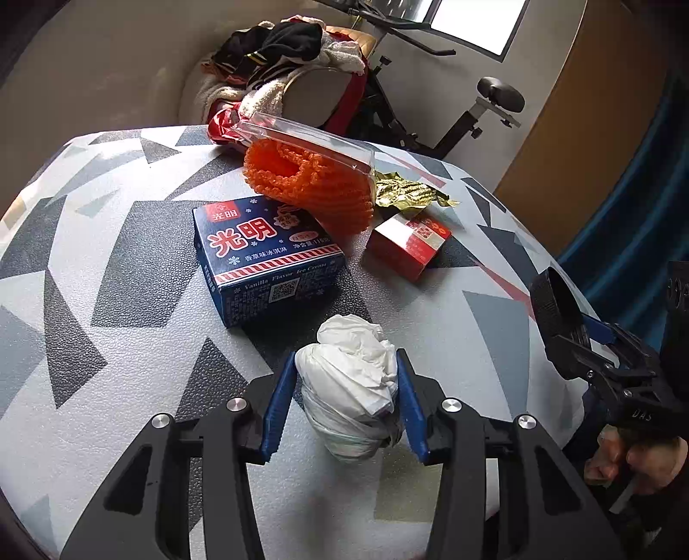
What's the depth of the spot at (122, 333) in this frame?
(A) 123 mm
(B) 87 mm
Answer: (A)
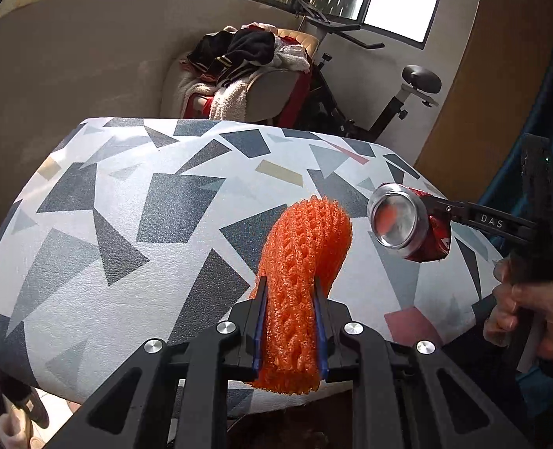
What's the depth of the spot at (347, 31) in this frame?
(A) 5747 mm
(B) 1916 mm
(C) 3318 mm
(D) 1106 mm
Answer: (D)
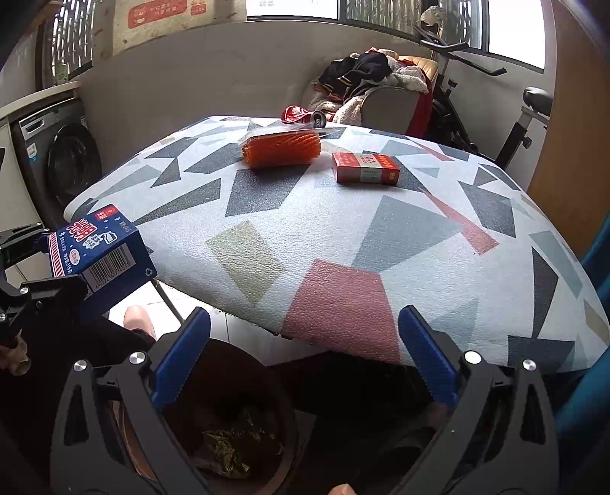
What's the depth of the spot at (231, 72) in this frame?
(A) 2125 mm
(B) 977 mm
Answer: (B)
